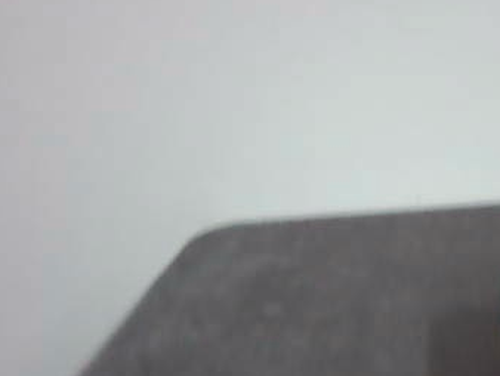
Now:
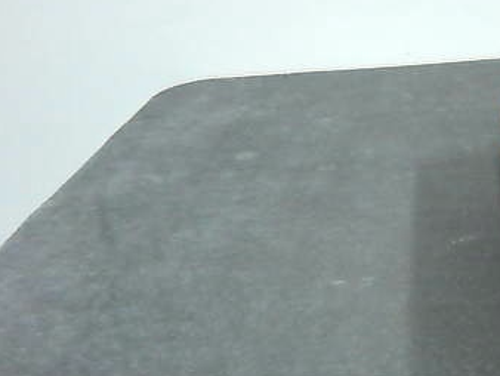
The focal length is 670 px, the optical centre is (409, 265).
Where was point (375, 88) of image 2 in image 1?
[389, 234]
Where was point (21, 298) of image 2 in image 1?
out of view
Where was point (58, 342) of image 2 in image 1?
out of view
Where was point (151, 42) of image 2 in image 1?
[187, 192]
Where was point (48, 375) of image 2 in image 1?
out of view
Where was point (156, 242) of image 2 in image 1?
out of view
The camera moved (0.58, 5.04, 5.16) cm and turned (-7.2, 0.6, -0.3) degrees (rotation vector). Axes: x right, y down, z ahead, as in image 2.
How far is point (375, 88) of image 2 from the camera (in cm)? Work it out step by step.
In image 1: (389, 234)
Lens distortion: small
Without the rotation = (389, 234) rotated by (7.2, -0.6, 0.3) degrees = (382, 149)
Disparity in y = 149 − 88 = 61 px
Pixels from centre = 149 − 265 = -116 px
Depth = (focal length × move down − pixels from centre × move ahead) ÷ disparity = (670 × 5.04 − (-116) × 5.16) ÷ 61 = (3376.8 − (-598.56)) ÷ 61 = 3975.36 ÷ 61 = 65.2 cm
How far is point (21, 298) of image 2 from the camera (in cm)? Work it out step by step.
In image 1: out of view, so can't triangulate
Estimated depth ≈ 38.0 cm
